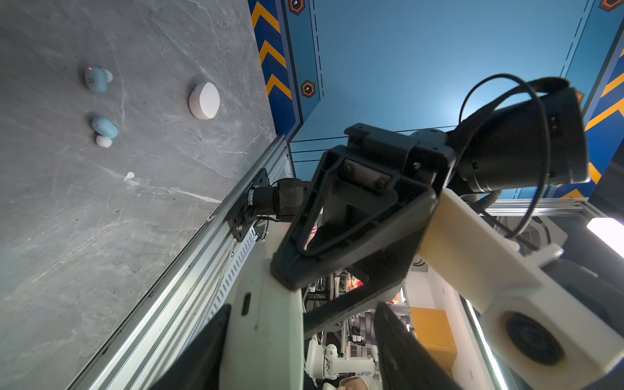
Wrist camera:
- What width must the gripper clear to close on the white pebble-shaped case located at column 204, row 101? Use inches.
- ~2.0 inches
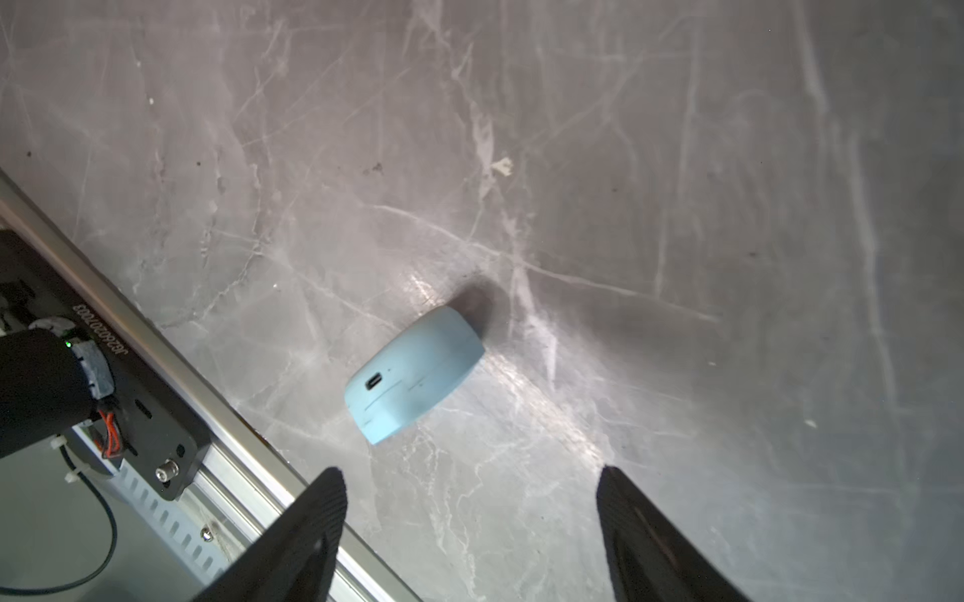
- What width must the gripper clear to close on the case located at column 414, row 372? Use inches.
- ~1.0 inches
